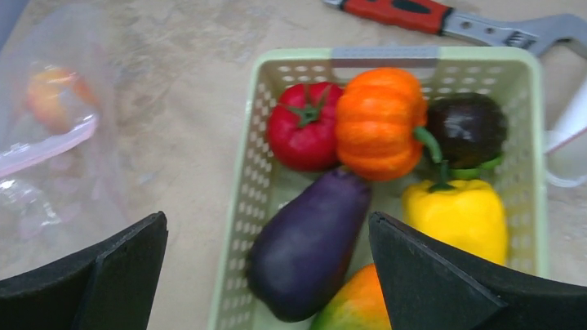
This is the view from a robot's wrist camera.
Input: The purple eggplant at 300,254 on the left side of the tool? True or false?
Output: false
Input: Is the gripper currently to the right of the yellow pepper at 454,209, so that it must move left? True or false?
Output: false
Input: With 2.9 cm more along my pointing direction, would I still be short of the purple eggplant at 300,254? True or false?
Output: true
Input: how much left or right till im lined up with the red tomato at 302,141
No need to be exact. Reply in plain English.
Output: About 3 cm to the right, I think.
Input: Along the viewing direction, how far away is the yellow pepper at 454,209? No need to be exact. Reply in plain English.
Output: Around 24 cm.
